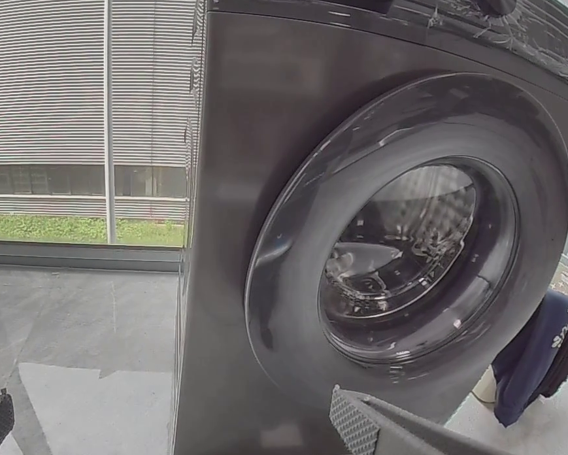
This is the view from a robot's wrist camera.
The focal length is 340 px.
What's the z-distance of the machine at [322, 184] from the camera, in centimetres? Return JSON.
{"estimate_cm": 33.1}
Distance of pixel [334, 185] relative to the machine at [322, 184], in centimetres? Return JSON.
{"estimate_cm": 1.4}
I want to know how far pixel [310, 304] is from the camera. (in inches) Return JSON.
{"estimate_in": 15.9}
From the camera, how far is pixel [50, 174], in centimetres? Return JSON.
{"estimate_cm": 94.2}
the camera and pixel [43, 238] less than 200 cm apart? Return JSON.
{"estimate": true}
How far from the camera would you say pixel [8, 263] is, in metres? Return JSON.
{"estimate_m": 0.936}
